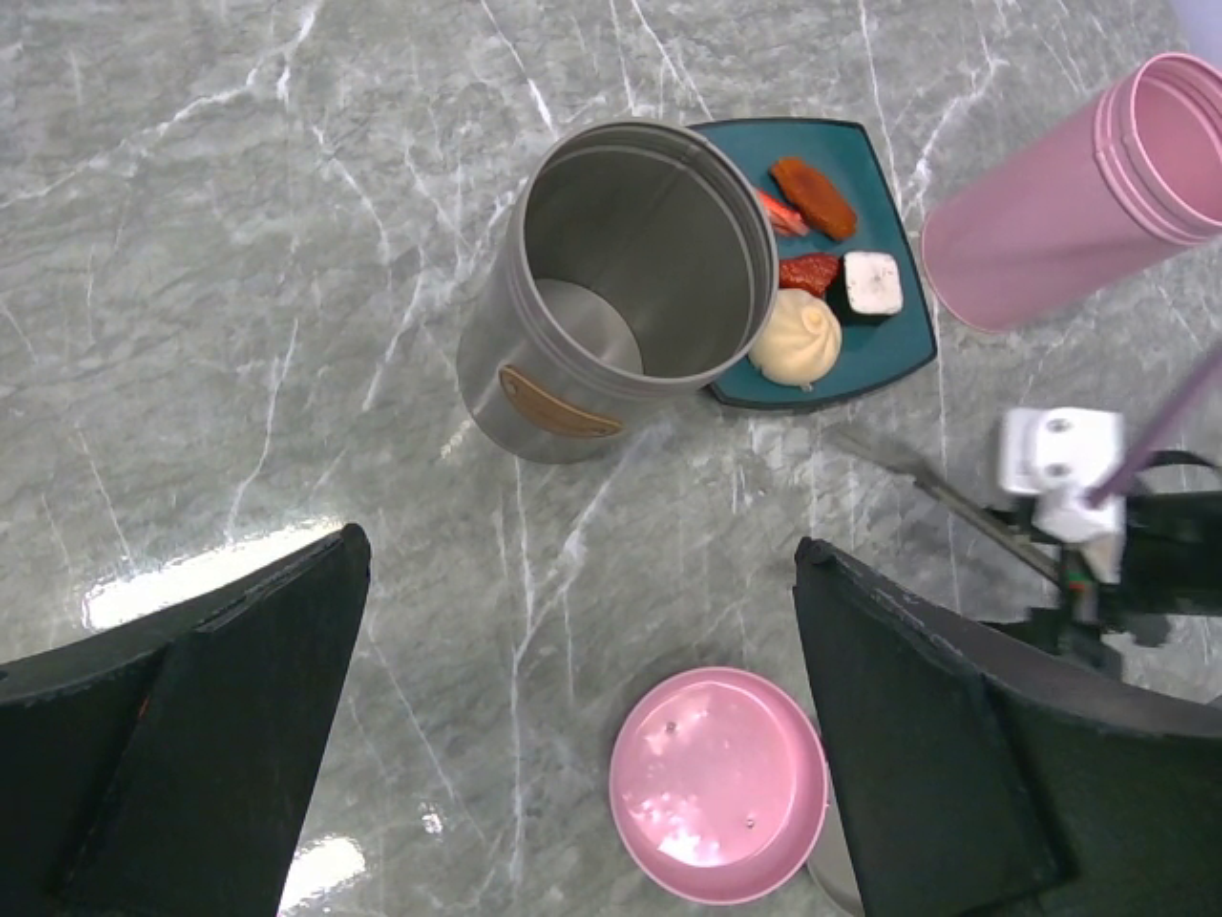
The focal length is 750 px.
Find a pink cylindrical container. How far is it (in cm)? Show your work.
Pixel: (1114, 191)
Edge pixels: (1045, 136), (1138, 270)
Size in the image = √((1138 − 1045)² + (270 − 136)²) = 163 px
Physical size ≈ 9.4 cm
Depth = focal length × physical size / size in the image = 750 × 9.4 / 163 = 43.3 cm
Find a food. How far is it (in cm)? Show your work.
Pixel: (808, 190)
Edge pixels: (782, 159), (847, 235)
Size in the image = √((847 − 782)² + (235 − 159)²) = 100 px
Physical size ≈ 6.4 cm
Depth = focal length × physical size / size in the image = 750 × 6.4 / 100 = 48.0 cm
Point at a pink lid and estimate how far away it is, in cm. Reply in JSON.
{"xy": [718, 768], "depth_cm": 39.6}
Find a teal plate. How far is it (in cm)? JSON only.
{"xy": [881, 352], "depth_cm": 47.5}
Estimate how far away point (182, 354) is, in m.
0.361
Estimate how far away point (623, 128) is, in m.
0.286
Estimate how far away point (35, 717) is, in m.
0.065
